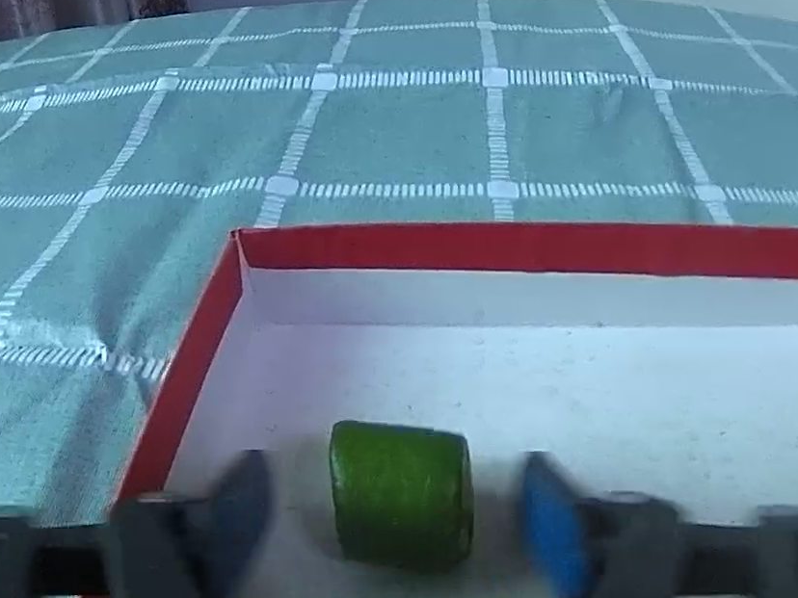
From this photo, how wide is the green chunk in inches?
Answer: 1
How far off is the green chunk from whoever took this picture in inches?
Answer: 6
